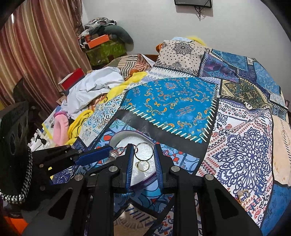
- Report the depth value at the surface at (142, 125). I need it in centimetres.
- approximately 23.0 cm
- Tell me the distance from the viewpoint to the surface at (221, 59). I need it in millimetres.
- approximately 425 mm
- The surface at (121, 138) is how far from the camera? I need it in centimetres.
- approximately 19.6 cm
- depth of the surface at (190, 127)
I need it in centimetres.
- approximately 21.1 cm
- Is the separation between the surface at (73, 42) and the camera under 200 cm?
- yes
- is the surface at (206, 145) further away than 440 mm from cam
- no
